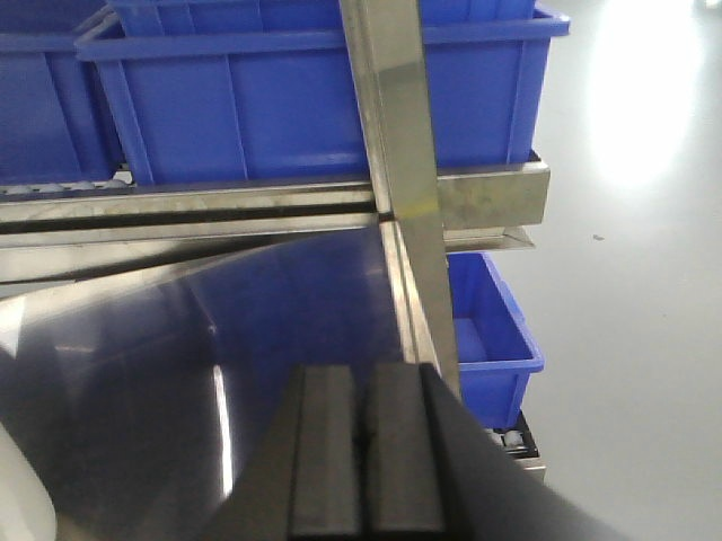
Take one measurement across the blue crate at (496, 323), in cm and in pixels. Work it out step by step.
Real span ≈ 35.8 cm
Edges: (489, 258), (508, 427)
Span in pixels = √((508 - 489)² + (427 - 258)²) = 170 px
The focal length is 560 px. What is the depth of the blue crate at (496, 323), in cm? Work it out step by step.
Depth = focal length × real span / span in pixels = 560 × 35.8 / 170 = 117.9 cm
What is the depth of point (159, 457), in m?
0.349
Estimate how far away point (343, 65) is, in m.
0.515
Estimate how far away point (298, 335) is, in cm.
42.3
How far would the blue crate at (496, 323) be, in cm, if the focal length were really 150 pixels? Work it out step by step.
Depth = focal length × real span / span in pixels = 150 × 35.8 / 170 = 31.6 cm
